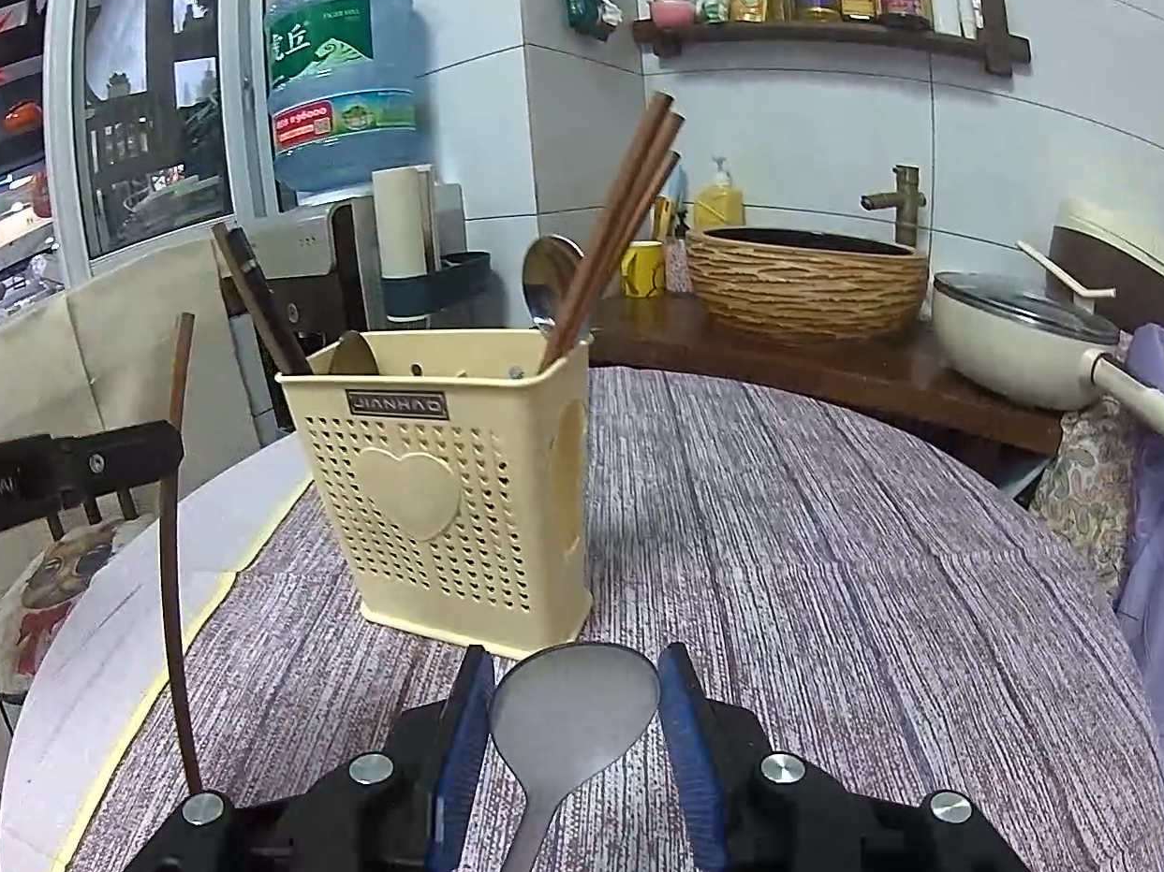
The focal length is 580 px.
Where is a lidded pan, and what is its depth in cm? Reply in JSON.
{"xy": [1031, 337], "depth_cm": 47.4}
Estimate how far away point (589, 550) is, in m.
0.373
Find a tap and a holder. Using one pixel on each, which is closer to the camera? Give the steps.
Tap: pixel (906, 204), depth: about 75.5 cm
Holder: pixel (443, 479), depth: about 24.2 cm
Comparison: 24.2 < 75.5
Closer to the camera: holder
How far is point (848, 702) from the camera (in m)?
0.252
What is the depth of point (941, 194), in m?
0.770
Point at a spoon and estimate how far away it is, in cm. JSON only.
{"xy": [567, 726], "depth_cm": 11.0}
